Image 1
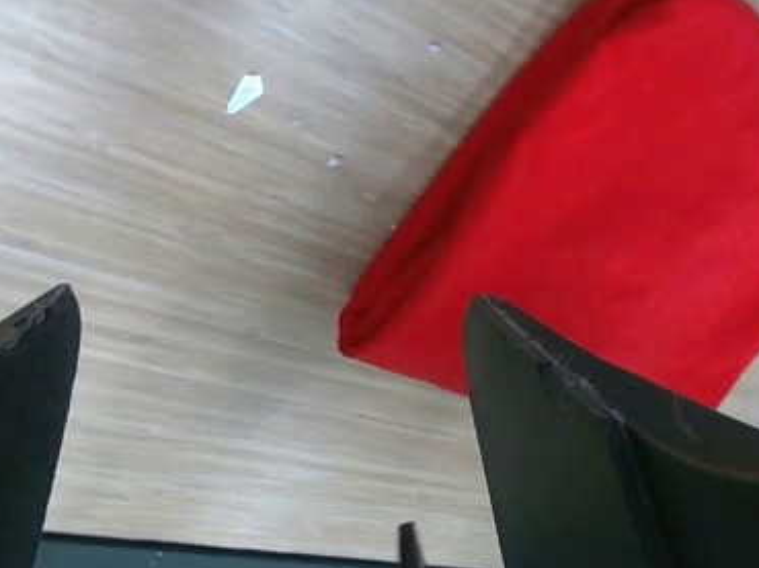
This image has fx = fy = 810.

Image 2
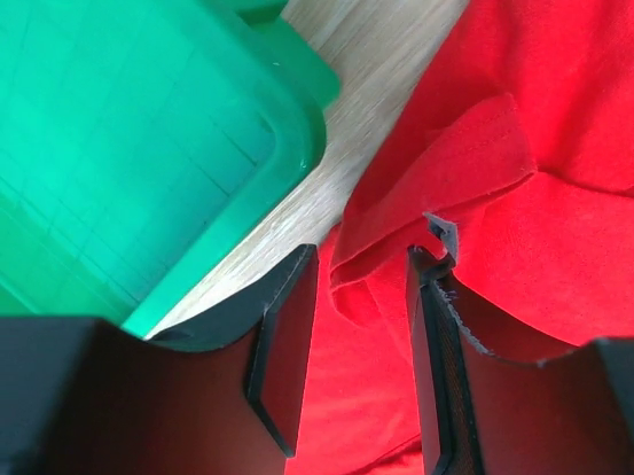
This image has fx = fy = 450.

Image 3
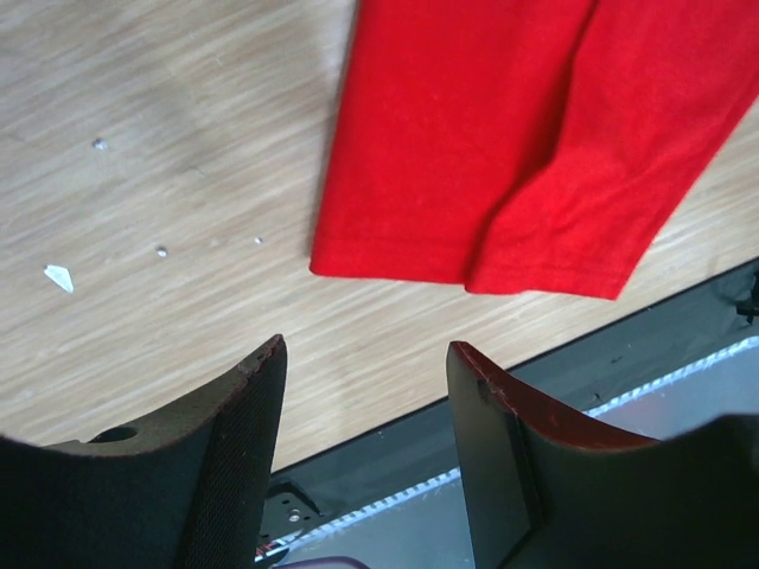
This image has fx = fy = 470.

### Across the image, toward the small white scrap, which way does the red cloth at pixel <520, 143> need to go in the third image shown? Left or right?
left

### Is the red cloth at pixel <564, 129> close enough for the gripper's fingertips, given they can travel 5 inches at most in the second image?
Yes

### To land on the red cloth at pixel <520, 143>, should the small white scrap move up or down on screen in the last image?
up

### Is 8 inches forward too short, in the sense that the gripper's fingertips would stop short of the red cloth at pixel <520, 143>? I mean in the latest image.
No

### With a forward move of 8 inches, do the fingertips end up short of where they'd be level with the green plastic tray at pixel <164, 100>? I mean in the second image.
No

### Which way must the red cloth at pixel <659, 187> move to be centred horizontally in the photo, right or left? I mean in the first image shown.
left

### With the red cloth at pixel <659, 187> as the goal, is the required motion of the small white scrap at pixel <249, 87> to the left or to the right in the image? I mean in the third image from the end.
right

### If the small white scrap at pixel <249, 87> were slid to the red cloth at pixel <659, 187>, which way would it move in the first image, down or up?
down

